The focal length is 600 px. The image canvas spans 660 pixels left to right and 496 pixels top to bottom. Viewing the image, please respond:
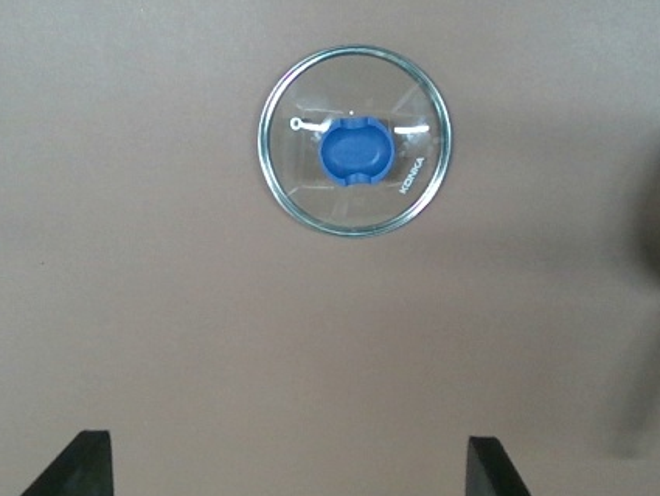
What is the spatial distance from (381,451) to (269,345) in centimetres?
16.7

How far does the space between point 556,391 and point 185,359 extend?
379 millimetres

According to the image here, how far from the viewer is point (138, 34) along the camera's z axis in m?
0.524

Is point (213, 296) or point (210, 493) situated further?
point (210, 493)

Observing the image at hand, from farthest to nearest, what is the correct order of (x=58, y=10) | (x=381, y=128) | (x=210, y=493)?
(x=210, y=493)
(x=58, y=10)
(x=381, y=128)

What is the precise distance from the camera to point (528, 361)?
1.982 ft

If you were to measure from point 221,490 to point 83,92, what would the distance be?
1.423 feet

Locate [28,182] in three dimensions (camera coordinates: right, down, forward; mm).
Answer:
(-284, -62, 563)

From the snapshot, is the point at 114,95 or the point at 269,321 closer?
the point at 114,95

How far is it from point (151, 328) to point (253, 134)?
0.222 meters

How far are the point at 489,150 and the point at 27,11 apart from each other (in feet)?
1.402

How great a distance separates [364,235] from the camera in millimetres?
569

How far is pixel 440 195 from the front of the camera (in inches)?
21.99

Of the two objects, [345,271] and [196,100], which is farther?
[345,271]

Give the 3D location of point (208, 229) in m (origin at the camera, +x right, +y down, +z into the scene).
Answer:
(-0.115, -0.018, 0.573)

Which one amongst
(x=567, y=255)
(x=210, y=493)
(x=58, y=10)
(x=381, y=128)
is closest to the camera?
(x=381, y=128)

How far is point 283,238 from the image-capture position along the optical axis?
57.4 cm

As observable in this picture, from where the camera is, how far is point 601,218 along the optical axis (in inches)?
22.09

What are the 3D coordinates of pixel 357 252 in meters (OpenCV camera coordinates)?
(0.027, 0.004, 0.576)

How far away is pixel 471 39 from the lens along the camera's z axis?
20.45 inches

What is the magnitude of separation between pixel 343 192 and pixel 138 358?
0.270 metres

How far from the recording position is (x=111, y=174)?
1.836 feet

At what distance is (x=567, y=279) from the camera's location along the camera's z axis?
0.578 m
